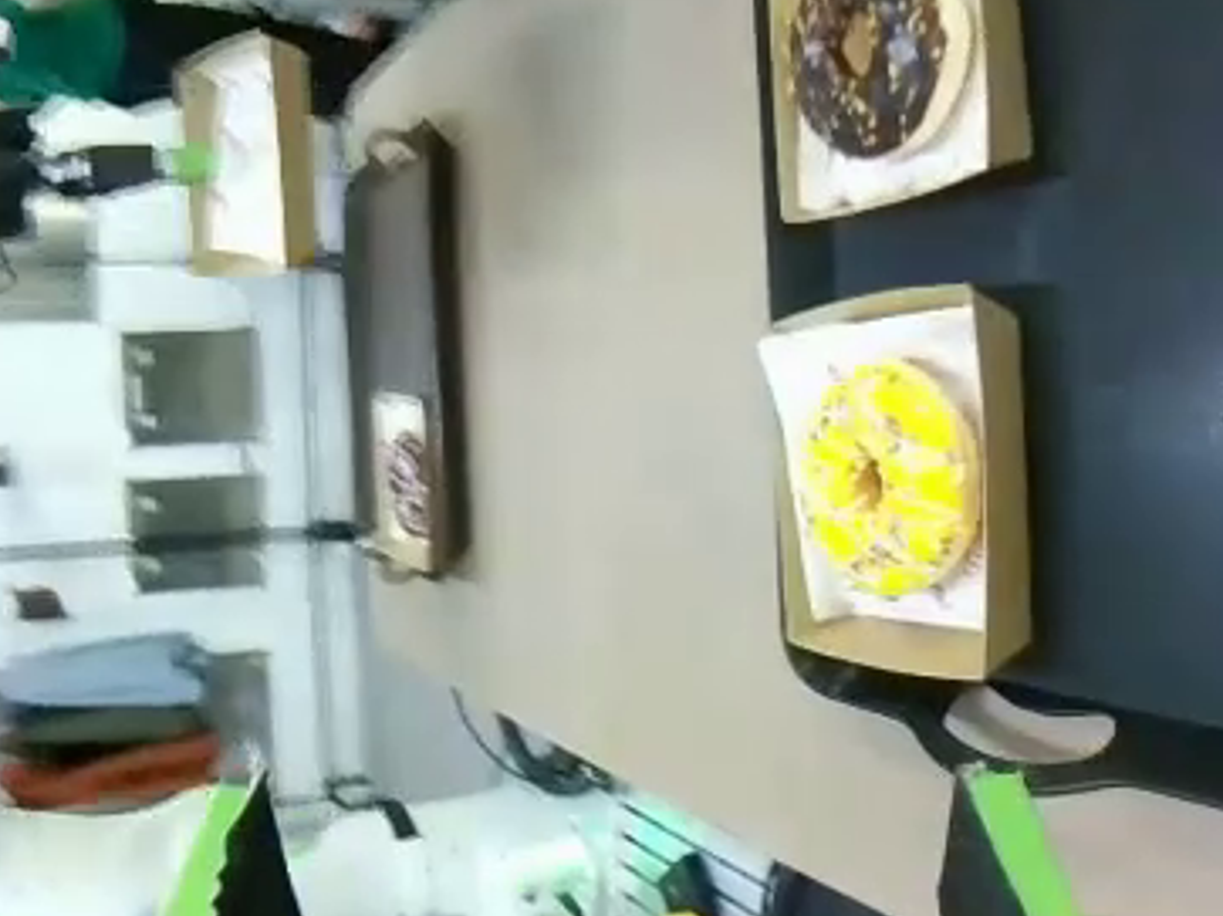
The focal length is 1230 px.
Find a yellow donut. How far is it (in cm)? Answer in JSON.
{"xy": [890, 488], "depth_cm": 45.9}
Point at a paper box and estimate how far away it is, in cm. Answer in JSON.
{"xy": [241, 92], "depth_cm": 73.1}
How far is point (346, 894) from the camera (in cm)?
105.1
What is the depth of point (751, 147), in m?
0.60
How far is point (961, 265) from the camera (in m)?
0.47
